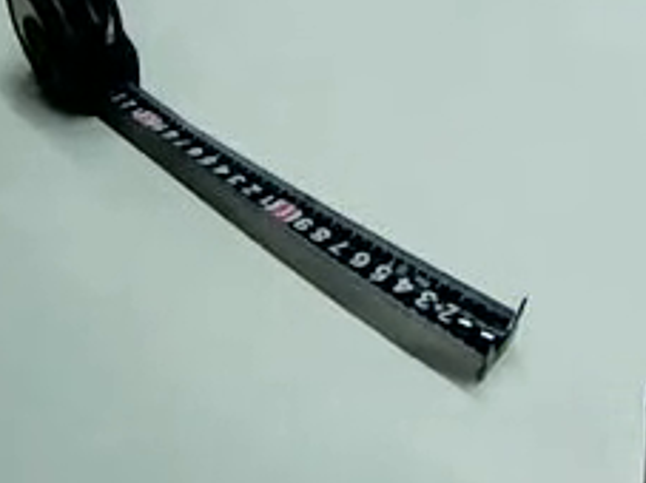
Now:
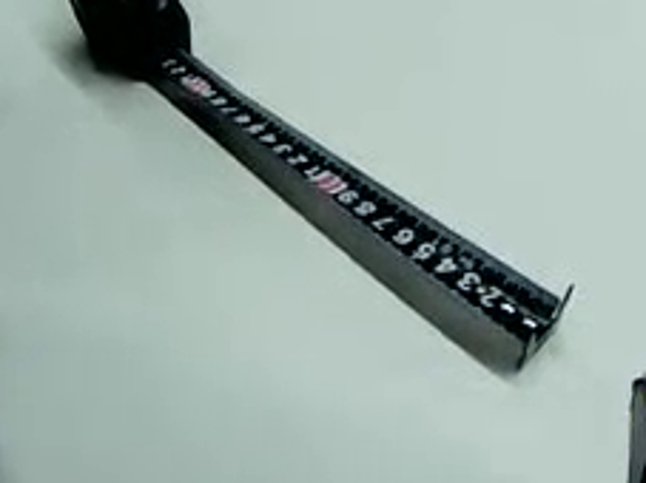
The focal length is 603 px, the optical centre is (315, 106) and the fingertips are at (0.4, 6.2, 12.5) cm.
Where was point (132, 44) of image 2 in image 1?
[82, 79]
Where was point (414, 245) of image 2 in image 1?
[370, 268]
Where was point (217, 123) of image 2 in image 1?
[170, 156]
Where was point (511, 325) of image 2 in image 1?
[469, 338]
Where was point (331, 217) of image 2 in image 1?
[287, 243]
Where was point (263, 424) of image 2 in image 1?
[232, 443]
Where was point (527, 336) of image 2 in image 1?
[486, 348]
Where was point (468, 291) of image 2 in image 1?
[425, 308]
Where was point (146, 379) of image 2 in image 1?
[113, 402]
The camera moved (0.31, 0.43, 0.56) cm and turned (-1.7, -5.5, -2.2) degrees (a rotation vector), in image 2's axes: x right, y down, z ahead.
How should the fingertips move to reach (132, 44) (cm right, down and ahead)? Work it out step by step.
Match in image 1: (82, 79)
Lens distortion: too large to triangulate
Depth by eye ≈ 31.8 cm
Right of the camera ≈ -10.0 cm
Down from the camera ≈ -3.4 cm
From the fingertips = (right, down, depth) − fingertips = (-10.0, -3.4, 31.8) − (0.4, 6.2, 12.5) = (-10.4, -9.6, 19.3) cm
Would the fingertips close on that exact spot? no
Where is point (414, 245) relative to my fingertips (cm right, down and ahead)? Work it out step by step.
Match in image 1: (370, 268)
Lens distortion: small
With the camera's turn undone = (370, 268) rotated by (1.7, 5.5, 2.2) degrees = (422, 254)
Parallax in y = 254 − 245 = 9 px, too small to triangulate
Depth by eye ≈ 20.8 cm
Right of the camera = (x − centre x) × depth / focal length = (414 − 315) × 20.8 / 603 = 3.4 cm
Down from the camera = (y − centre y) × depth / focal length = (245 − 106) × 20.8 / 603 = 4.8 cm
From the fingertips = (right, down, depth) − fingertips = (3.4, 4.8, 20.8) − (0.4, 6.2, 12.5) = (3.0, -1.4, 8.3) cm
Would the fingertips close on that exact spot? no
